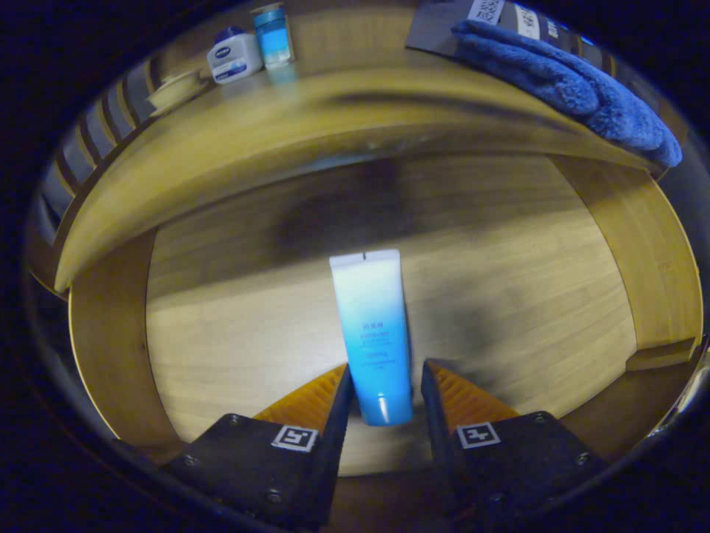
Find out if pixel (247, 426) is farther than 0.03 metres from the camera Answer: Yes
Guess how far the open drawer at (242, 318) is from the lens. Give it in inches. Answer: 6.4 inches.
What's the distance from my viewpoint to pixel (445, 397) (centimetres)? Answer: Depth: 9.3 centimetres.
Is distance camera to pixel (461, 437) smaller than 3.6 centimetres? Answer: No
